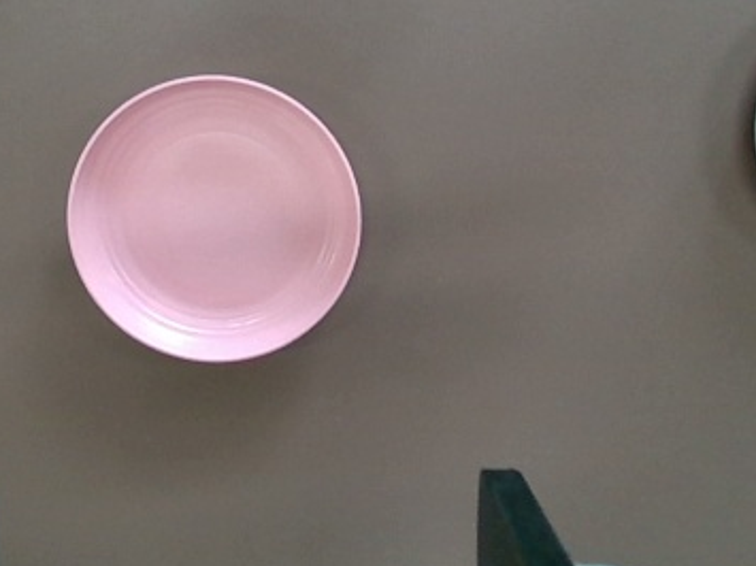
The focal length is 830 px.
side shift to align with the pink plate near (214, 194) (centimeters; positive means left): +4.3
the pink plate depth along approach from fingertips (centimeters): 41.7
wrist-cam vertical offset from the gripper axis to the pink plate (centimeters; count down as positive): -1.4
